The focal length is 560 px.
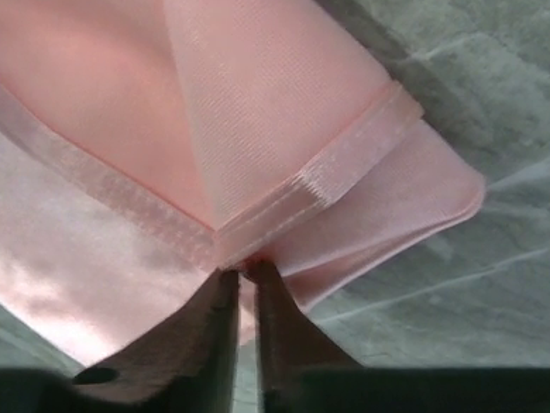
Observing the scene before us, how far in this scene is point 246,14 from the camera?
10.5 centimetres

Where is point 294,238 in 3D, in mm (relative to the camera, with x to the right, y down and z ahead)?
(4, 8, 129)

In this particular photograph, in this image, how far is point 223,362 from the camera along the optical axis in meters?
0.09

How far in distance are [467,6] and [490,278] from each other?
0.07 meters

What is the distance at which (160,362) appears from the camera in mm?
81

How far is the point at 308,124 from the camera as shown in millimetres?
110

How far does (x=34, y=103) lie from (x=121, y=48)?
32mm

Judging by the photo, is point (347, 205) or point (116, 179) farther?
point (116, 179)

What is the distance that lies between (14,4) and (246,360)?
100 millimetres

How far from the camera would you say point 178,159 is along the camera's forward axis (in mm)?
139

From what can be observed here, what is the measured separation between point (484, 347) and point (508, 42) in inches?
3.28

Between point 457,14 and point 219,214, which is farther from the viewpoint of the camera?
point 219,214

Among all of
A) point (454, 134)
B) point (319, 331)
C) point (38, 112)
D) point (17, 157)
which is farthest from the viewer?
point (17, 157)

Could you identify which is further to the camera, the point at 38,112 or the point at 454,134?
the point at 38,112

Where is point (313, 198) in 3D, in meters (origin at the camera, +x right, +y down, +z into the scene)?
(0.008, -0.002, 0.113)

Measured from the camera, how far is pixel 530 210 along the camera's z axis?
0.395 feet

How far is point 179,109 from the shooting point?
5.13 inches

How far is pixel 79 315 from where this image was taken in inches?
7.95

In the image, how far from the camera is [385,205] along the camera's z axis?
12.0 cm

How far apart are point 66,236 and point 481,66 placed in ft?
0.44

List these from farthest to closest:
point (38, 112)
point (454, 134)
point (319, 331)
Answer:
point (38, 112), point (454, 134), point (319, 331)

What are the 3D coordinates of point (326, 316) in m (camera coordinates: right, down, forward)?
(0.015, 0.032, 0.163)
